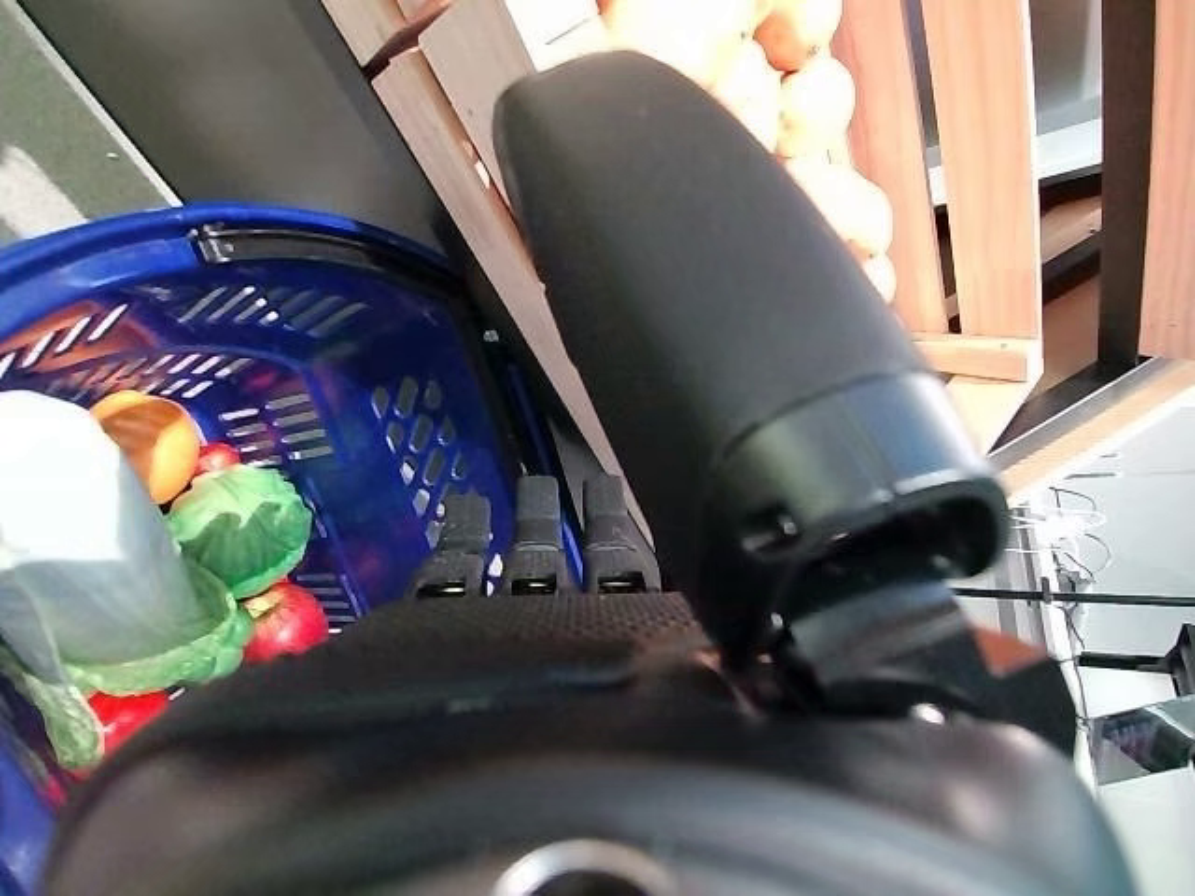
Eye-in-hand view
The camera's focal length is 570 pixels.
<question>Which side of the cabbage do I nudge, right or left, so it ends up closer to the middle of the image?</question>
<answer>left</answer>
<question>Would turning the camera left swing it away from or toward the cabbage?</question>
<answer>toward</answer>
